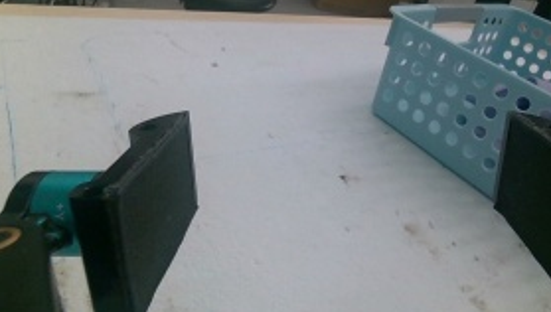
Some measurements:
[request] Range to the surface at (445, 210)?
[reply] 26.2 centimeters
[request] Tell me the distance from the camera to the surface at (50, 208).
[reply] 7.7 centimeters
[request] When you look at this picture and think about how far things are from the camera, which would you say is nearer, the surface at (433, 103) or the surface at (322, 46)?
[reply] the surface at (433, 103)
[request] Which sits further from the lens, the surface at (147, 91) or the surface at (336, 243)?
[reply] the surface at (147, 91)
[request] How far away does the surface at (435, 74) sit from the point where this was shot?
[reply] 29.0 centimeters
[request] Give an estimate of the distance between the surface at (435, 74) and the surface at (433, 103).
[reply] 2.1 centimeters
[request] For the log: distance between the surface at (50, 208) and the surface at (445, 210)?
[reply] 23.7 centimeters
